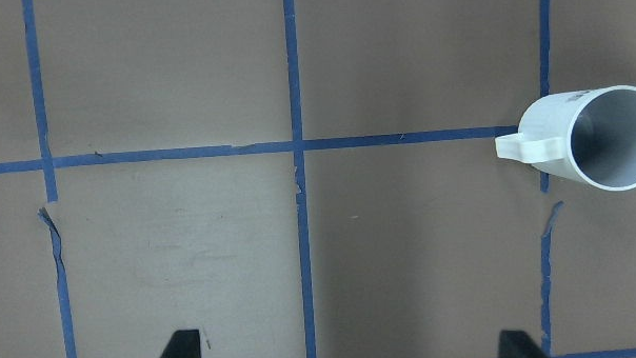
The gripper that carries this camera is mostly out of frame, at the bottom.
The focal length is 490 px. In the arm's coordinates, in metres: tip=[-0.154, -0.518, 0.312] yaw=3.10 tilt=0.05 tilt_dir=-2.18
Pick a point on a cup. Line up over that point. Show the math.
Cup: at (596, 155)
Going straight down, the gripper lands at: (314, 203)
Gap right in the picture ≈ 0.264 m
Gap up in the picture ≈ 0.043 m
Picture right, in the arm's axes = (cos(yaw), sin(yaw)) = (cos(3.10), sin(3.10)) = (-0.999, 0.042)
Picture up, in the arm's axes = (-sin(yaw), cos(yaw)) = (-0.042, -0.999)
Move = gap right * picture right + gap up * picture up = 0.264 * (-0.999, 0.042) + 0.043 * (-0.042, -0.999) = (-0.266, -0.032) m
Goal = tip + move = (-0.154, -0.518) + (-0.266, -0.032) = (-0.420, -0.550) m
Length of the move = sqrt((-0.266)^2 + (-0.032)^2) = 0.268 m
Lined up already (within 0.02 m)? 0.268 >= 0.02, so no
